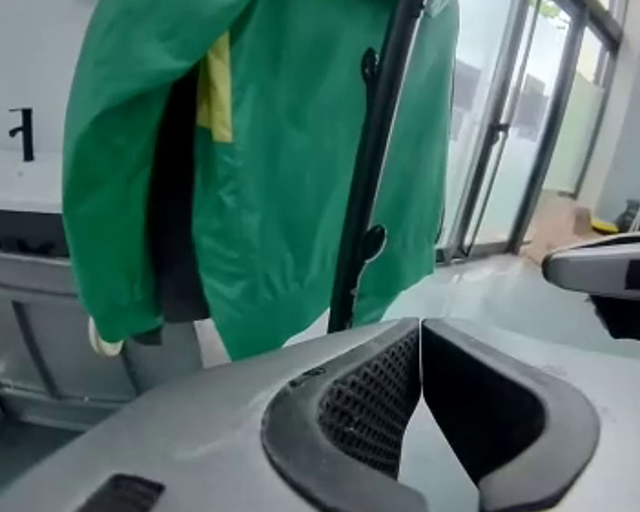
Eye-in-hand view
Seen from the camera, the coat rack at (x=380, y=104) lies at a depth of 8in.
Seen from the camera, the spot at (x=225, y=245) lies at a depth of 12in.
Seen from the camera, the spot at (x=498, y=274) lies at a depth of 80in.
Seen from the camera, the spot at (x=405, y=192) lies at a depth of 16in.
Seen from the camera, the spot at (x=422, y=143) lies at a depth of 15in.
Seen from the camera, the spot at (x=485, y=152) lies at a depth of 64in.
